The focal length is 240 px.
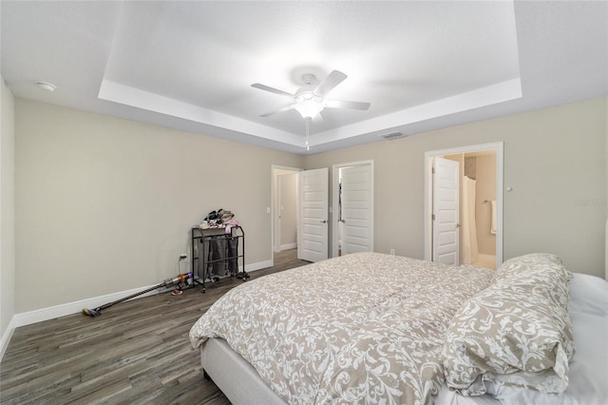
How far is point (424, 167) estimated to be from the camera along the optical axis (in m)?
3.86

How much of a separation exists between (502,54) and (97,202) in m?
4.62

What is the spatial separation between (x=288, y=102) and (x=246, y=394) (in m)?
3.00

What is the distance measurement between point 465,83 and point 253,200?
368 centimetres

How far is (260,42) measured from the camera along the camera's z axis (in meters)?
1.99

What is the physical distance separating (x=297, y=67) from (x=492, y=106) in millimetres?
2259

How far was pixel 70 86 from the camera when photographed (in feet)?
7.81

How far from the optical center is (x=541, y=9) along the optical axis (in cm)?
140

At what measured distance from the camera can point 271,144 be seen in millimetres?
4578

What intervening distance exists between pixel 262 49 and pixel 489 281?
8.49 ft

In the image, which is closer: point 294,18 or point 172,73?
point 294,18

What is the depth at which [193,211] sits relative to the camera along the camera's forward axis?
396 centimetres

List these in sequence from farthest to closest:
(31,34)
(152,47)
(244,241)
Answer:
(244,241)
(152,47)
(31,34)

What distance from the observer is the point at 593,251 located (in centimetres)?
258

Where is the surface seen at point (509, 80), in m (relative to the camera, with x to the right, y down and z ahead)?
(2.19, -1.30, 2.60)

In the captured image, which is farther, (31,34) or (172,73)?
(172,73)

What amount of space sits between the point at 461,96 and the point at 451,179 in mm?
1537

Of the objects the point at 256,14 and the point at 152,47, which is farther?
the point at 152,47

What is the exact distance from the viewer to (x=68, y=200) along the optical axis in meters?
2.88

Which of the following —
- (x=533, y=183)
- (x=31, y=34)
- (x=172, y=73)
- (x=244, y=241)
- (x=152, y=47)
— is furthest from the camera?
(x=244, y=241)

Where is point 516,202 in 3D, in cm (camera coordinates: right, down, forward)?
(264, -1, 305)

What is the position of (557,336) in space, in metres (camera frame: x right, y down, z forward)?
(0.79, 0.42, 0.76)

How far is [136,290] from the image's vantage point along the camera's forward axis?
336cm
